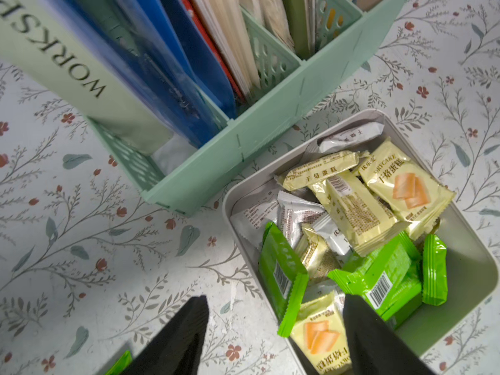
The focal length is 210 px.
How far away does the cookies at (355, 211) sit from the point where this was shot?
Its depth is about 17.8 cm.
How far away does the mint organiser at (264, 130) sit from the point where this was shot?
Its depth is about 21.3 cm.
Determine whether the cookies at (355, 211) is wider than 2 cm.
Yep.
